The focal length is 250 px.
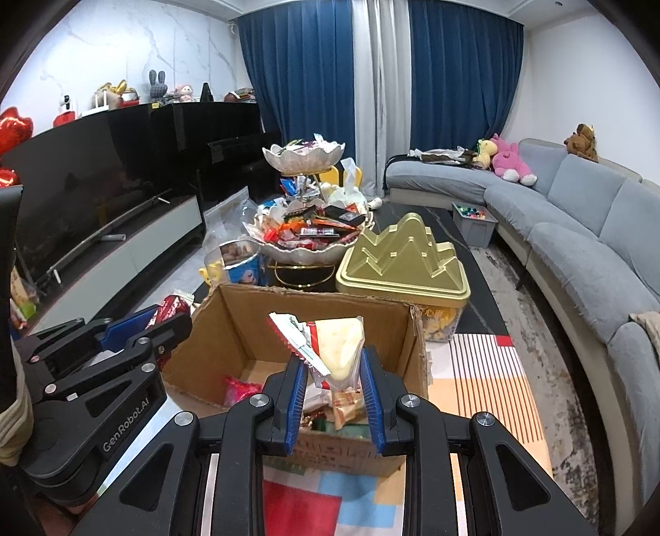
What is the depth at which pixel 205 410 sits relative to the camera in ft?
0.58

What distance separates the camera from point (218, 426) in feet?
0.21

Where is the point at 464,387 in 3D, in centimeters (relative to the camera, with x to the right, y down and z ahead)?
(19.5, 15.4, 32.1)

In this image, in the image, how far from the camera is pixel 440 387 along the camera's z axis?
0.33 m

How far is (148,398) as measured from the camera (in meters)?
0.08

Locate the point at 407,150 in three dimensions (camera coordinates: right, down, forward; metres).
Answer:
(0.743, -1.349, 2.250)

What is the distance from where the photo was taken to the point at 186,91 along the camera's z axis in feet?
4.45

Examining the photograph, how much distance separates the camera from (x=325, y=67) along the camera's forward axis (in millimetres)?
1826

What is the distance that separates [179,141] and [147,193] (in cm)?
43.5

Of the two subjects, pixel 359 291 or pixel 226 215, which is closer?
pixel 359 291

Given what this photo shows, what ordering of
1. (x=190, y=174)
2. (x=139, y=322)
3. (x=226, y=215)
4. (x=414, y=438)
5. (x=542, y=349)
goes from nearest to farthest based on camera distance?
(x=414, y=438)
(x=139, y=322)
(x=226, y=215)
(x=542, y=349)
(x=190, y=174)

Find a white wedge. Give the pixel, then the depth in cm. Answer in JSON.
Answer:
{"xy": [340, 346], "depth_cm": 11.9}

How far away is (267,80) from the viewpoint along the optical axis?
1.95 metres

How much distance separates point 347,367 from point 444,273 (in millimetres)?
282

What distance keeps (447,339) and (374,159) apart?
234.5 cm

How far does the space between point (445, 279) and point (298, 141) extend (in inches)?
18.89

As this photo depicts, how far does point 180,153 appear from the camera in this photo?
136.6 cm

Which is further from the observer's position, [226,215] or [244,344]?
[226,215]
